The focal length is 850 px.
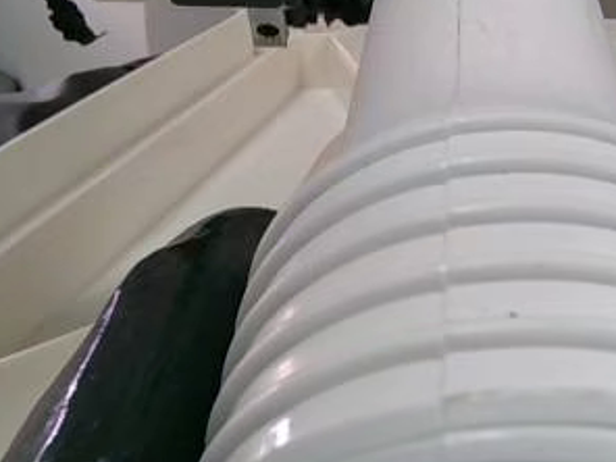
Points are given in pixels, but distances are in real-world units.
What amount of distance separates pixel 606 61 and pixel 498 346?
44mm

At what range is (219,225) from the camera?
3.23 inches

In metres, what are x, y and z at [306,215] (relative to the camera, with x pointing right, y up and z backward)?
(0.000, 0.001, -0.067)

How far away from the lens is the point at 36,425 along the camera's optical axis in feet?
0.219

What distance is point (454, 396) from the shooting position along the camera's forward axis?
5.5 cm

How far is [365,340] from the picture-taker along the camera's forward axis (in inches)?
2.31

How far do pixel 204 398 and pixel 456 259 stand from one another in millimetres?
22

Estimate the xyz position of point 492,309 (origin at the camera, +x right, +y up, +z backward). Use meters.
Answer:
(0.013, -0.005, -0.057)

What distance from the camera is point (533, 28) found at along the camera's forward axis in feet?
0.279

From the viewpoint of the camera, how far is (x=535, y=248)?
2.25 inches

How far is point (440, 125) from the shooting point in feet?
0.210

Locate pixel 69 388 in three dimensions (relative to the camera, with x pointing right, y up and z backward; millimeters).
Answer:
(-18, -12, -68)

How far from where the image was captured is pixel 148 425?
64 mm

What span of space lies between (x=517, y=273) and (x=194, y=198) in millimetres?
293

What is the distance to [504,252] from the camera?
57mm
